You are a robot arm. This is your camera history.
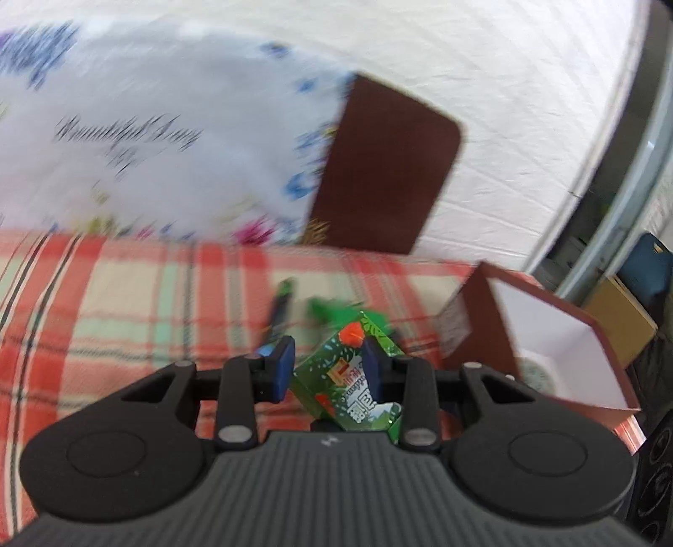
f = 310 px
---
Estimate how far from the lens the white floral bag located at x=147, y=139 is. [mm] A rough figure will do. Approximately 256 millimeters.
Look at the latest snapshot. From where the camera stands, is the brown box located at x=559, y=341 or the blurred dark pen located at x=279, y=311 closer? The blurred dark pen.
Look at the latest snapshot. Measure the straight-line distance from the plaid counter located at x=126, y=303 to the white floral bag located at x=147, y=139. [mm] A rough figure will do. Approximately 161 millimeters.
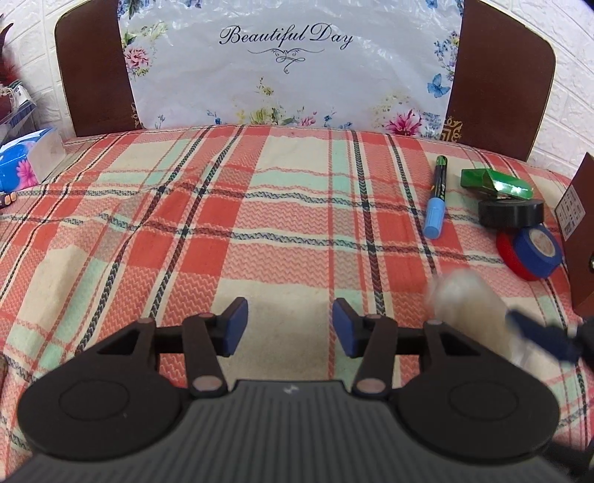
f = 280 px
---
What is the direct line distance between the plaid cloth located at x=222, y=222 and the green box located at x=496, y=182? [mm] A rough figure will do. Approximately 235 millimeters.
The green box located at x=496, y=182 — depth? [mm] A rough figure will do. Approximately 189 millimeters.
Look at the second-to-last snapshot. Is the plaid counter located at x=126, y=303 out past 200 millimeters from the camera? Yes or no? Yes.
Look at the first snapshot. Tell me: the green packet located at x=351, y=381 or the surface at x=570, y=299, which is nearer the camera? The green packet located at x=351, y=381.
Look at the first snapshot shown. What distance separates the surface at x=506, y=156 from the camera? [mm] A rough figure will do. Approximately 462 millimeters.
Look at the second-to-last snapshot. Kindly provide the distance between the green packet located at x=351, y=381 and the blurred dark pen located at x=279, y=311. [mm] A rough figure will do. Approximately 155 millimeters.
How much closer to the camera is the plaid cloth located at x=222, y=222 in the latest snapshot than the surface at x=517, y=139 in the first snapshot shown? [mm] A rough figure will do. 236 millimeters.
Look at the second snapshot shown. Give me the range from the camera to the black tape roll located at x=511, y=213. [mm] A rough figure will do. Approximately 181 millimeters.
